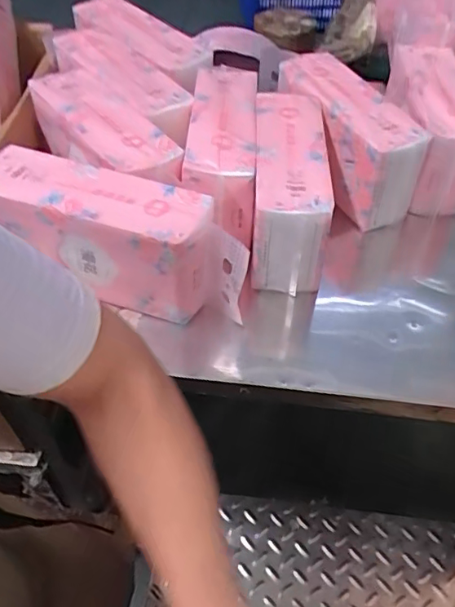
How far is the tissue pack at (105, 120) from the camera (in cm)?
66.3
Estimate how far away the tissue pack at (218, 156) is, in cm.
70.3
